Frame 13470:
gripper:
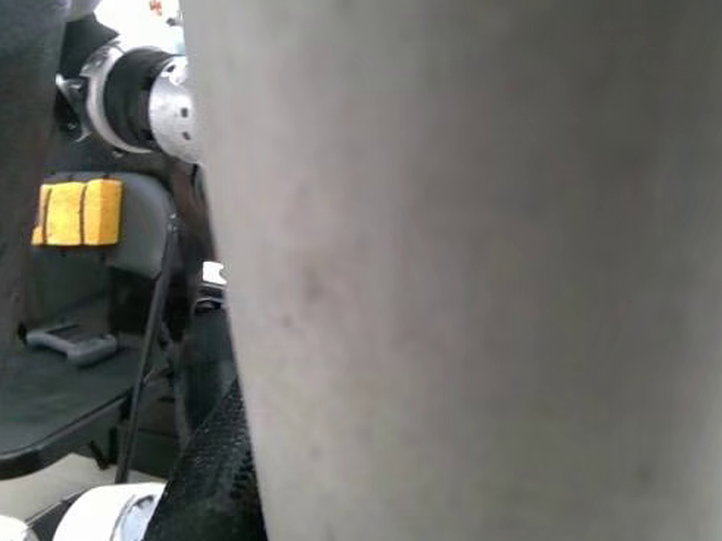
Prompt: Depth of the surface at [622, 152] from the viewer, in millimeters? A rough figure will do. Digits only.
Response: 39

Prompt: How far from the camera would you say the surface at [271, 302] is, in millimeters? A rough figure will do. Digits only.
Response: 53

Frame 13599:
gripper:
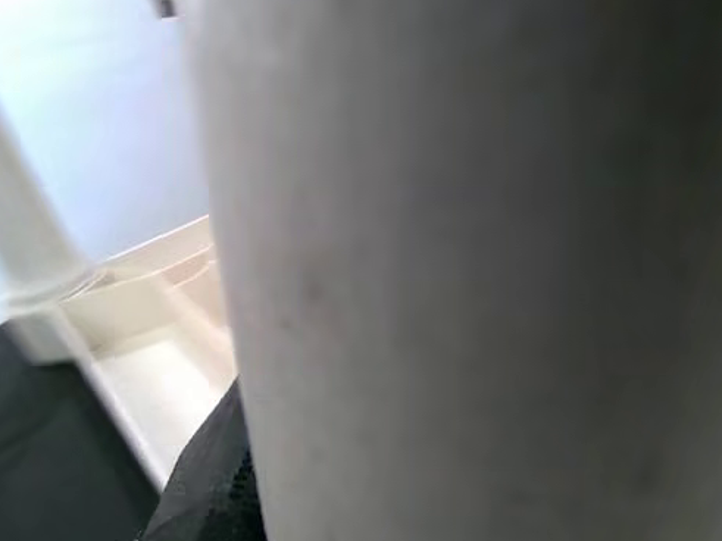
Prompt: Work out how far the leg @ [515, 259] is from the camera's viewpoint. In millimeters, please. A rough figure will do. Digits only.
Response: 43

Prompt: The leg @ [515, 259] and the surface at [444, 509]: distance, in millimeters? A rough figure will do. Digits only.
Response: 25

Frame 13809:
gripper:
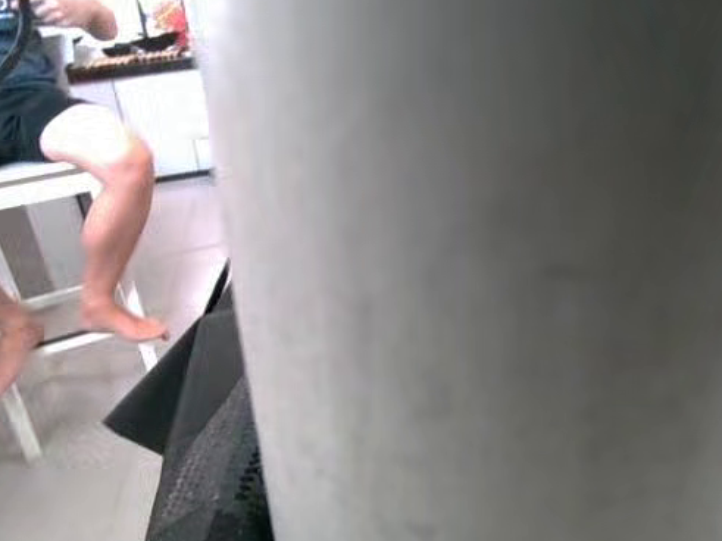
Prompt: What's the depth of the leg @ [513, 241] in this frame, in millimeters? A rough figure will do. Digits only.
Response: 44

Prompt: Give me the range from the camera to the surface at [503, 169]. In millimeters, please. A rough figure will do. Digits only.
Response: 42

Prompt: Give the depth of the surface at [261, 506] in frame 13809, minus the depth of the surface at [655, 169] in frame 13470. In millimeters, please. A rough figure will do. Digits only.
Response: 27

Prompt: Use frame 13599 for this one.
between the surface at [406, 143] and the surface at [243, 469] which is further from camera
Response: surface at [243, 469]

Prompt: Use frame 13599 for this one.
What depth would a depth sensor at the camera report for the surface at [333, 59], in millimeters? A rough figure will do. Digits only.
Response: 41

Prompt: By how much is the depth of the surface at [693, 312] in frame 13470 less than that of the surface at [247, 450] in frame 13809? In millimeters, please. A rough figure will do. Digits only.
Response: 25

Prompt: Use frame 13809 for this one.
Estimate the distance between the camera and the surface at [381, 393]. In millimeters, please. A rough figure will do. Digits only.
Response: 52

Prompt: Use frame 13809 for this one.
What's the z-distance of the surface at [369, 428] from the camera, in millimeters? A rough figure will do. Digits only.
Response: 54

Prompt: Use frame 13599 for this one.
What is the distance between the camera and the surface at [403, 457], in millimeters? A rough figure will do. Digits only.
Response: 53

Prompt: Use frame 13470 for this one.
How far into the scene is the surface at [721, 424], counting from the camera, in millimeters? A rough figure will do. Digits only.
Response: 49

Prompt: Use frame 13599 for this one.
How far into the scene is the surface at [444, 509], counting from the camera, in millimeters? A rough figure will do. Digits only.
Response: 54

